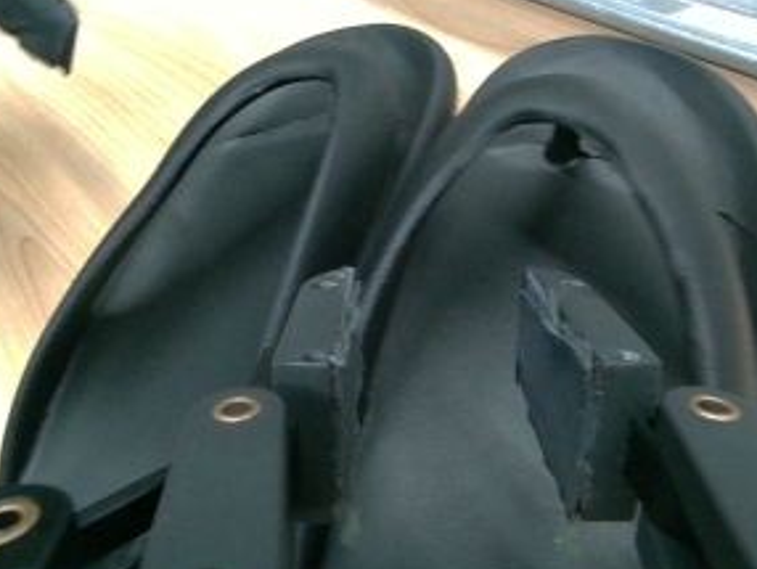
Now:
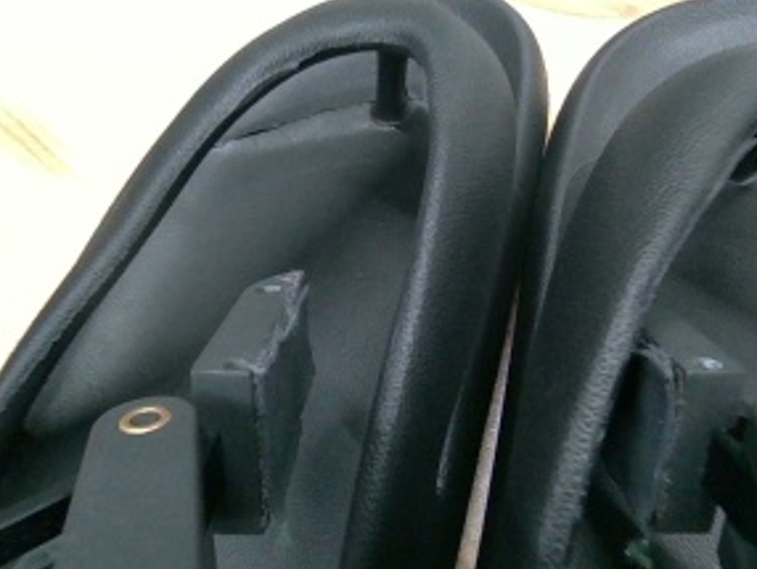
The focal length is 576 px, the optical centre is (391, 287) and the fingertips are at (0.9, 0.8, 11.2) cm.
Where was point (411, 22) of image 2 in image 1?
[339, 65]
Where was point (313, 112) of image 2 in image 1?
[290, 119]
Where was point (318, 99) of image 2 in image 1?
[295, 111]
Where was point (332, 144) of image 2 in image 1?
[304, 141]
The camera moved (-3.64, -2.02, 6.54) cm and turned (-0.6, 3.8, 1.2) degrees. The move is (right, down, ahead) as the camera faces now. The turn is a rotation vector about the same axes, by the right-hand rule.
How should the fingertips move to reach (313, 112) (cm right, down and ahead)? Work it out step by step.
Same point in image 1: (290, 119)
Lens distortion: small
With the camera's turn undone = (290, 119) rotated by (0.6, -3.8, -1.2) degrees = (246, 113)
Disparity in x = 246 - 313 = -67 px
Pixels from centre = 246 - 391 = -145 px
Depth = (focal length * move right - pixels from centre * move ahead) / disparity = (576 * (-3.64) - (-145) * 6.54) / (-67) = (-2096.64 - (-948.3)) / (-67) = -1148.34 / (-67) = 17.1 cm
Right of the camera = (x - centre x) * depth / focal length = (313 - 391) * 17.1 / 576 = -2.3 cm
Down from the camera = (y - centre y) * depth / focal length = (112 - 287) * 17.1 / 576 = -5.2 cm
From the fingertips = (right, down, depth) - fingertips = (-2.3, -5.2, 17.1) - (0.9, 0.8, 11.2) = (-3.2, -6.0, 5.9) cm
Between the fingers? no
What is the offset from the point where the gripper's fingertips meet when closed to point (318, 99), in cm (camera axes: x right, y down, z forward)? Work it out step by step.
Same point in image 1: (295, 111)
Lens distortion: small
With the camera's turn undone = (295, 111) rotated by (0.6, -3.8, -1.2) degrees = (251, 104)
Disparity in x = 251 - 318 = -67 px
Pixels from centre = 251 - 391 = -140 px
Depth = (focal length * move right - pixels from centre * move ahead) / disparity = (576 * (-3.64) - (-140) * 6.54) / (-67) = (-2096.64 - (-915.6)) / (-67) = -1181.04 / (-67) = 17.6 cm
Right of the camera = (x - centre x) * depth / focal length = (318 - 391) * 17.6 / 576 = -2.2 cm
Down from the camera = (y - centre y) * depth / focal length = (99 - 287) * 17.6 / 576 = -5.7 cm
From the fingertips = (right, down, depth) - fingertips = (-2.2, -5.7, 17.6) - (0.9, 0.8, 11.2) = (-3.1, -6.5, 6.4) cm
Between the fingers? no
